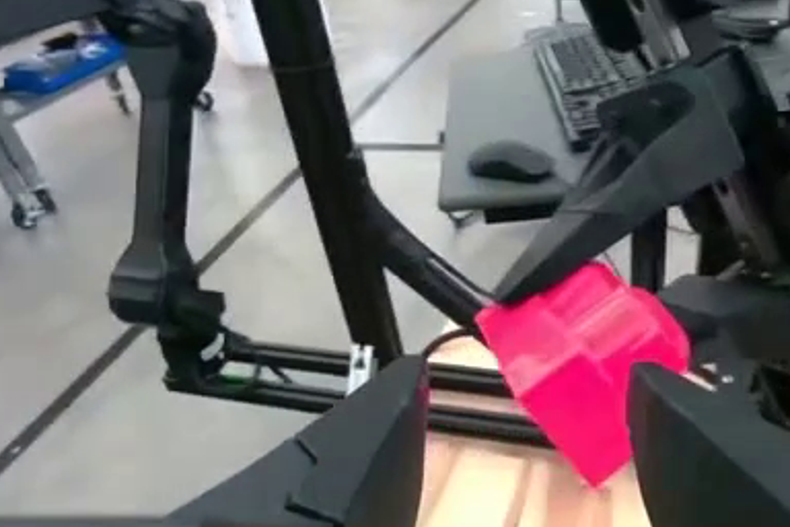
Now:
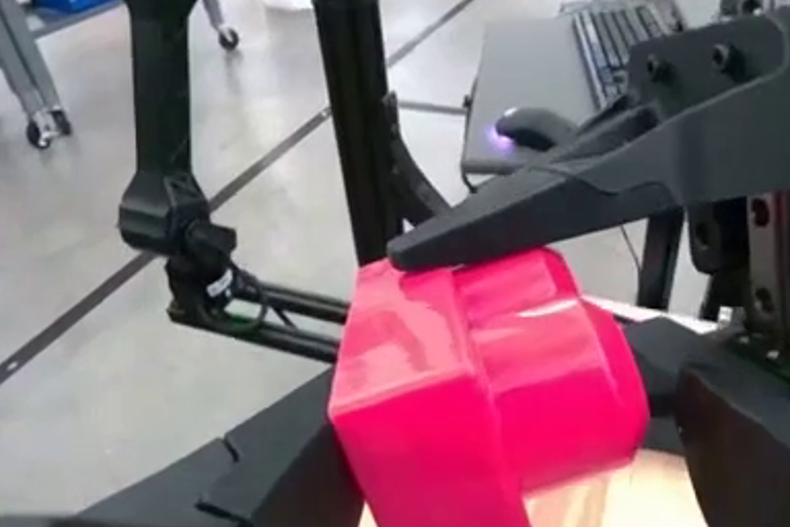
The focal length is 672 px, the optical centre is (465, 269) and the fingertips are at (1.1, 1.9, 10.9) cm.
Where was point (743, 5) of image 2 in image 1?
[658, 62]
